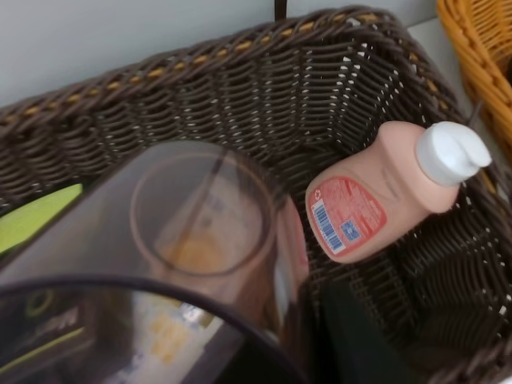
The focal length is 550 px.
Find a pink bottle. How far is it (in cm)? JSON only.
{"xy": [373, 197], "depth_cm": 29.9}
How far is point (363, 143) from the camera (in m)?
0.37
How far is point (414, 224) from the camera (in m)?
0.30
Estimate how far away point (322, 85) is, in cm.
36.2
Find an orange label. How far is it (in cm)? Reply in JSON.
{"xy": [348, 216], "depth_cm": 31.6}
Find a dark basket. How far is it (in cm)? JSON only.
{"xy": [297, 93], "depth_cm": 36.2}
